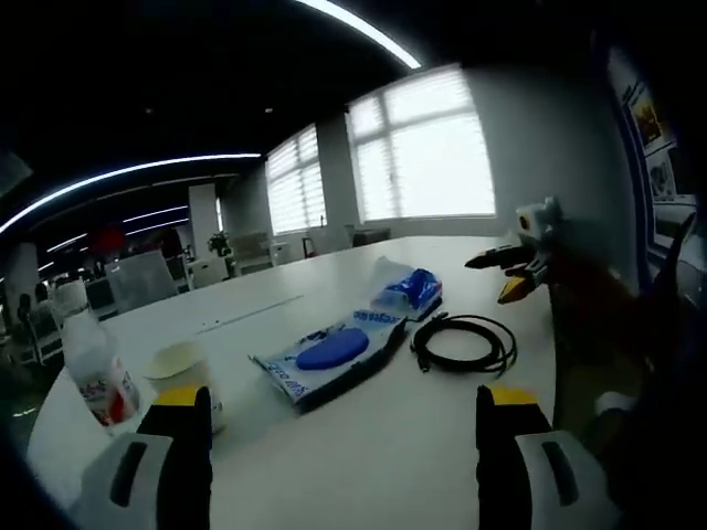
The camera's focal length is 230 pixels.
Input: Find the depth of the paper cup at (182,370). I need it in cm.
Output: 15 centimeters
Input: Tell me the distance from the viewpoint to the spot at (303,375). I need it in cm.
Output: 25 centimeters
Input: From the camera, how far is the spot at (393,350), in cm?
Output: 31 centimeters
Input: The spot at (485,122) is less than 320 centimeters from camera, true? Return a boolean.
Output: true
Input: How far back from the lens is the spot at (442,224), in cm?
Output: 228 centimeters
